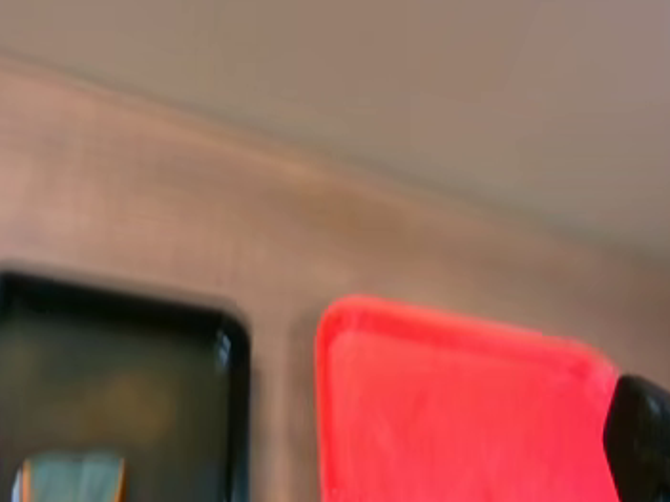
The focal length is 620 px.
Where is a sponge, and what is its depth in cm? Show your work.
Position in the image: (71, 487)
Edge pixels: (14, 493), (121, 493)
Size in the image = 121 - 14 = 107 px
Physical size: about 5.5 cm
Depth = focal length * physical size / size in the image = 620 * 5.5 / 107 = 31.9 cm
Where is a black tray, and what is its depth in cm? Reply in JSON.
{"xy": [98, 382], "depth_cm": 40.0}
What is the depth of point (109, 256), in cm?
48.1
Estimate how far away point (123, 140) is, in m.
0.580
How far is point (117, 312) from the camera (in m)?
0.427
